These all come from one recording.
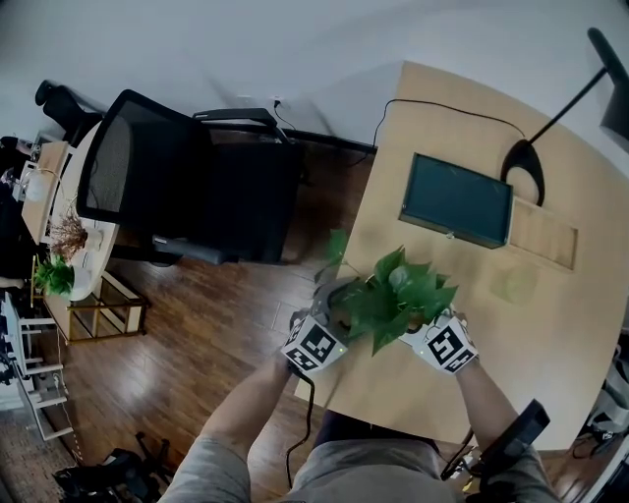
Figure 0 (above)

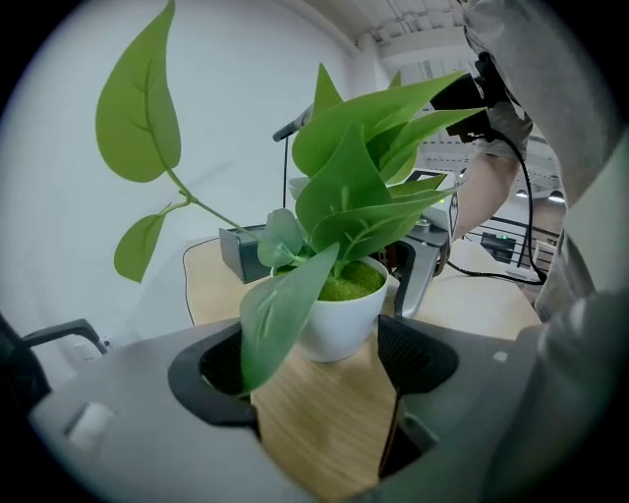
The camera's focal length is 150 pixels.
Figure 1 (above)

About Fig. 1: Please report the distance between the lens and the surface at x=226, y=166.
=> 22 inches.
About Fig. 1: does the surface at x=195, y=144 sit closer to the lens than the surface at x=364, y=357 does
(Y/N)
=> N.
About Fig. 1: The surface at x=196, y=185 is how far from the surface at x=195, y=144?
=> 7 inches.
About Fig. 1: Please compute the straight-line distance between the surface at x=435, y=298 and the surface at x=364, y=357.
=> 7 inches.
